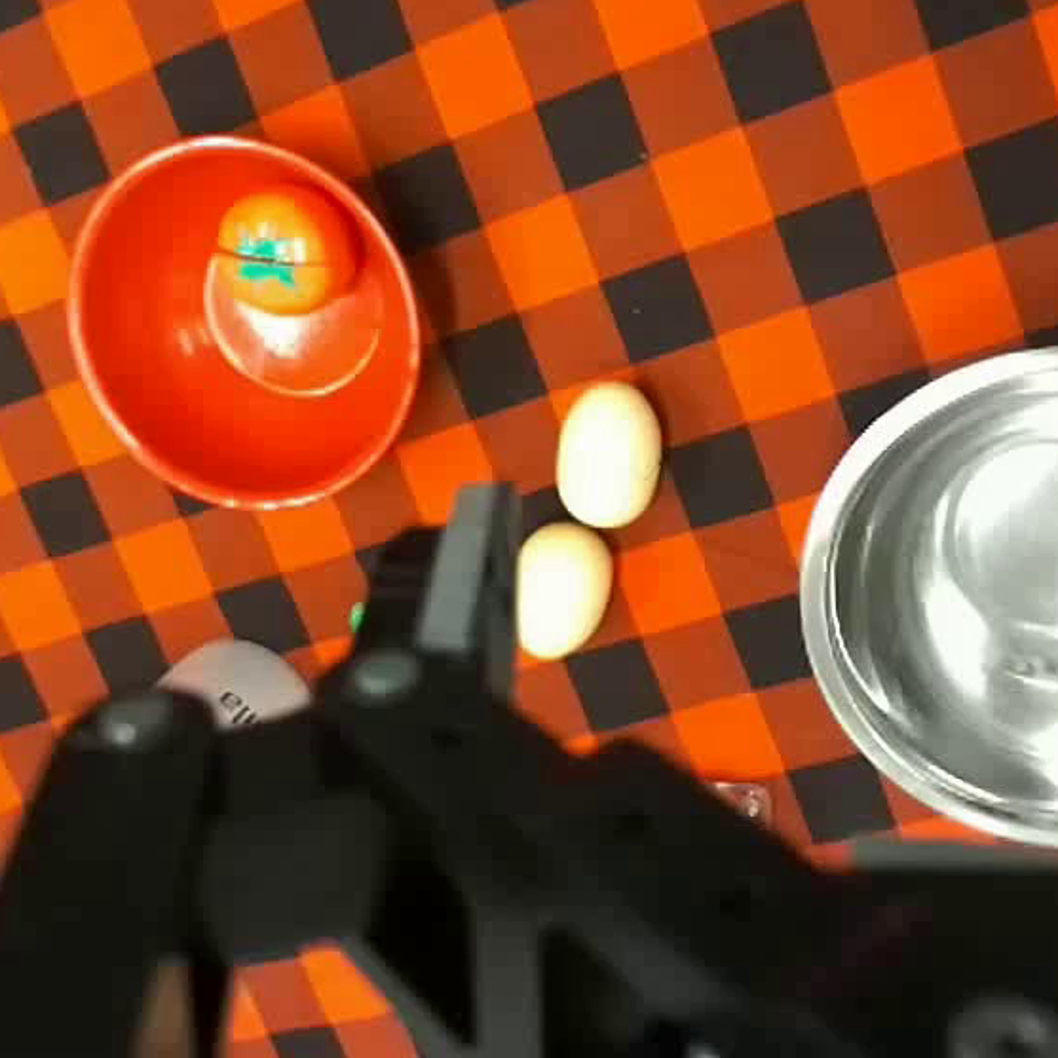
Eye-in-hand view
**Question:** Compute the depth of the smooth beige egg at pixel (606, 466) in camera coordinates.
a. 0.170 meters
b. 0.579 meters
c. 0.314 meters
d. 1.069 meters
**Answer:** b

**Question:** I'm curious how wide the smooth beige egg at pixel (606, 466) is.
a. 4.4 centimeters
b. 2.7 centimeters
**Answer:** a

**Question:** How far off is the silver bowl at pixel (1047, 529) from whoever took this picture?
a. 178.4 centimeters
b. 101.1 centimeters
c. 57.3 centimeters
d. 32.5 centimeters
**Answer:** c

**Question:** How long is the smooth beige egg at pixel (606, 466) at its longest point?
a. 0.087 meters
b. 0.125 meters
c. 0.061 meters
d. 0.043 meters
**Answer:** c

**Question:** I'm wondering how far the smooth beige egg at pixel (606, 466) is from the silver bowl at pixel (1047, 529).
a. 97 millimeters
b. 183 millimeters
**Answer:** b

